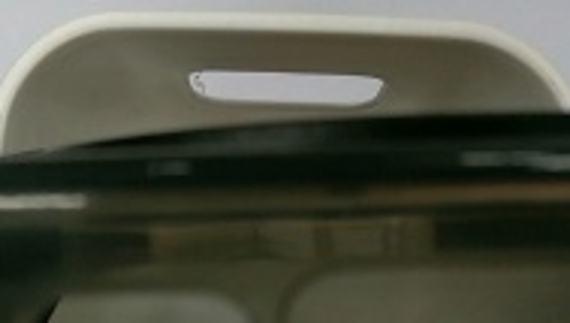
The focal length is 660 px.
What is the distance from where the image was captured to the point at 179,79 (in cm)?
13.3

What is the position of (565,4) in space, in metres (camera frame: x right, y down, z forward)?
(0.090, -0.050, 0.212)

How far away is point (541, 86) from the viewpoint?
10.4 centimetres

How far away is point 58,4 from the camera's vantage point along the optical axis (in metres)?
0.209

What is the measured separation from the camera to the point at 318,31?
4.32 inches

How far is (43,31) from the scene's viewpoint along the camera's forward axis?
0.680 ft

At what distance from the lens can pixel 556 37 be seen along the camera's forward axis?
0.210 metres

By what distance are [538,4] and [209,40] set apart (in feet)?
0.454

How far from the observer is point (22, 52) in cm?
20.6

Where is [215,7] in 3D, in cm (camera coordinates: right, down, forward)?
(-2.3, -5.0, 21.0)

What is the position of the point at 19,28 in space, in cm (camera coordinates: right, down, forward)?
(-8.6, -4.3, 20.7)

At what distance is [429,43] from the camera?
0.368 ft

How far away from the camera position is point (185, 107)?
0.481ft
